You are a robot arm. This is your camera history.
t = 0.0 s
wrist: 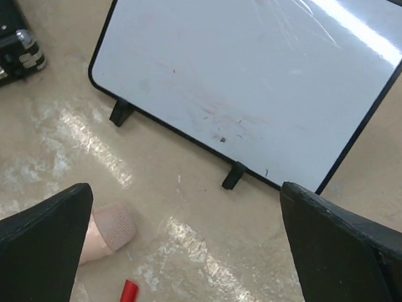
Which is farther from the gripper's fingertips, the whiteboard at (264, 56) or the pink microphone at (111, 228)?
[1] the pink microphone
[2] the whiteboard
2
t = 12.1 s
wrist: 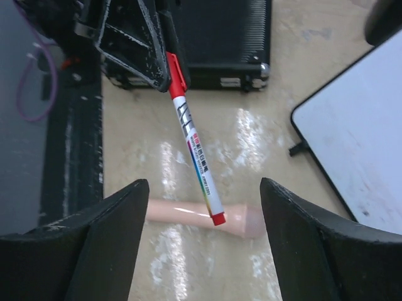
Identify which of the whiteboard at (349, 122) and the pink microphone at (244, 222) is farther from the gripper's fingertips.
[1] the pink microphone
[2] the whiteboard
2
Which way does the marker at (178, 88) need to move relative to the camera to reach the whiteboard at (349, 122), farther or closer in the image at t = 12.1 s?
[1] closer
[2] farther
2
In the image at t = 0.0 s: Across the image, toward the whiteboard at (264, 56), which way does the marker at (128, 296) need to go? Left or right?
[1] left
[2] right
2
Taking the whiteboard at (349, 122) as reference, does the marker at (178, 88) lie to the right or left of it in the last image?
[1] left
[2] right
1
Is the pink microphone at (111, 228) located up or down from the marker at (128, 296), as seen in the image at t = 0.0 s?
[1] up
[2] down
1
